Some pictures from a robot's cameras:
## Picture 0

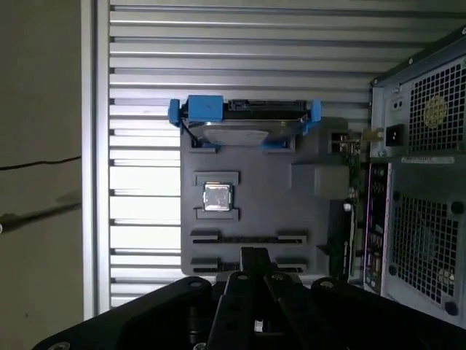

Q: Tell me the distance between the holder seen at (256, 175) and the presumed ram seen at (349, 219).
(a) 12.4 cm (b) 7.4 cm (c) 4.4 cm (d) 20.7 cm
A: (a)
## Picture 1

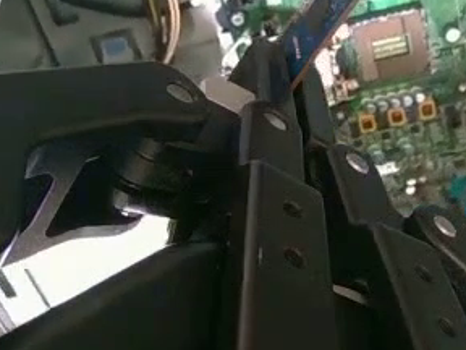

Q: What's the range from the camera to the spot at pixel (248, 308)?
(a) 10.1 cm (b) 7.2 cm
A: (b)
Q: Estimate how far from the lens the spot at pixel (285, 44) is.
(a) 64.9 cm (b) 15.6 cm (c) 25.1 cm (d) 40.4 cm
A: (b)
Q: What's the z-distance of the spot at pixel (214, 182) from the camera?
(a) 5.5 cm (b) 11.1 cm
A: (b)
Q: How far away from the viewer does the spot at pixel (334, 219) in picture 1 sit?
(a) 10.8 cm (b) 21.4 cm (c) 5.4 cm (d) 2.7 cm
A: (a)
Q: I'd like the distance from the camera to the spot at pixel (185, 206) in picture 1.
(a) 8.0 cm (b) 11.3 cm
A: (b)
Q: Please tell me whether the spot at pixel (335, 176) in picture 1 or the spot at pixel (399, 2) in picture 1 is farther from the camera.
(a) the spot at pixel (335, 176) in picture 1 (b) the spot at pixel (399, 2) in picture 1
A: (b)
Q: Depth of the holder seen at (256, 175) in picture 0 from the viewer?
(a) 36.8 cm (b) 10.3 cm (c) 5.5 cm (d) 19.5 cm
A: (a)
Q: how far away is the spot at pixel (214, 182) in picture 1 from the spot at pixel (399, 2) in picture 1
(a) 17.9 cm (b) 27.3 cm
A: (b)
